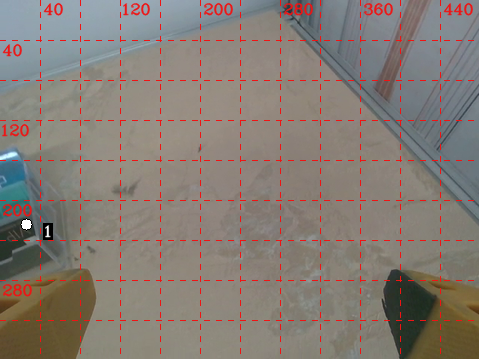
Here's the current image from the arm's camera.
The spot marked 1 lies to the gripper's left.
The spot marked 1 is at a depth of 27.0 cm.
